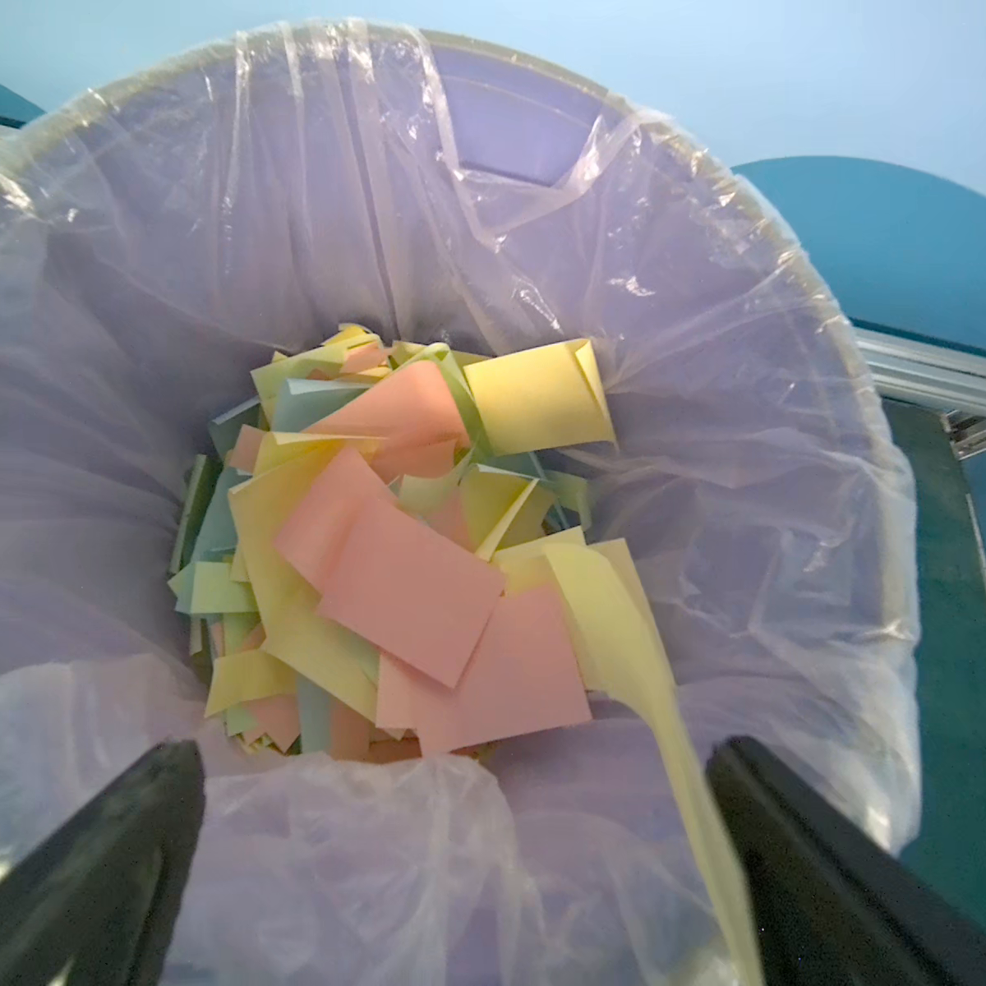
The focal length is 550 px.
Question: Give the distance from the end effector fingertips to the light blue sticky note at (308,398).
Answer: 181 mm

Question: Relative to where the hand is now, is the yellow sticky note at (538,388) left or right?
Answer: right

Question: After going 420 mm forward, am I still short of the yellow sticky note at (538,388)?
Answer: no

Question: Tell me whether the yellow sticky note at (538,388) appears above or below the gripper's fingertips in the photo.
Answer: above

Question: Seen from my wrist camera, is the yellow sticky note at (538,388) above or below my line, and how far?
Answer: up: 4 mm

